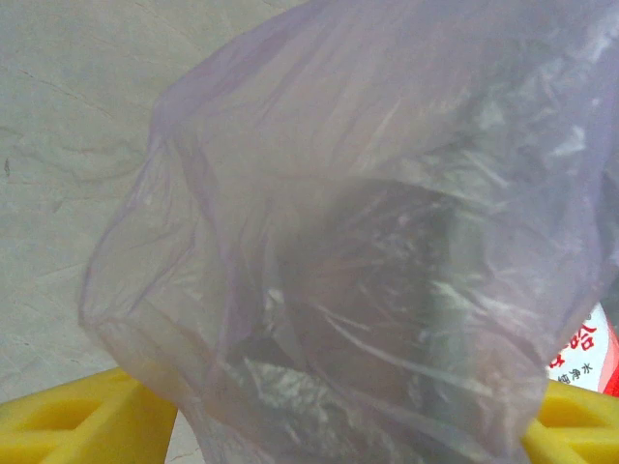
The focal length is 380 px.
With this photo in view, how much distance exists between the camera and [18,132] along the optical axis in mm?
283

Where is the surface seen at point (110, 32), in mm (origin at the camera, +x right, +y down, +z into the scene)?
(-169, -176, 328)

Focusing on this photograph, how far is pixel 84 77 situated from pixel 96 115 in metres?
0.03

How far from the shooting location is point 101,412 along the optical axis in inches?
2.53

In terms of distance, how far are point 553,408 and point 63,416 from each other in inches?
3.56

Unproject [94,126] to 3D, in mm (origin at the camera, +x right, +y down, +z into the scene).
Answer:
(-170, -87, 306)

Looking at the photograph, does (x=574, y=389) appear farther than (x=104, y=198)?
No

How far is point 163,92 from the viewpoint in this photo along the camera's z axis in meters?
0.34

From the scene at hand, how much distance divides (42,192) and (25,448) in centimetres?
27.8

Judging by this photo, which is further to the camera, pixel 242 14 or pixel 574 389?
pixel 242 14

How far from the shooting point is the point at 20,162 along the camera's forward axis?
0.28 meters

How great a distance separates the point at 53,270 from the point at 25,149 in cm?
9.4

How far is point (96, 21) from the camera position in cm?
32.5

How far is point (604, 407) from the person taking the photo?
6.5 cm

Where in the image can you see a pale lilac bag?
[368, 243]

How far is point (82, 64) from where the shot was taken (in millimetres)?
313

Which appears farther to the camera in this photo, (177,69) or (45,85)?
(177,69)

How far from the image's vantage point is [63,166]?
0.29 m
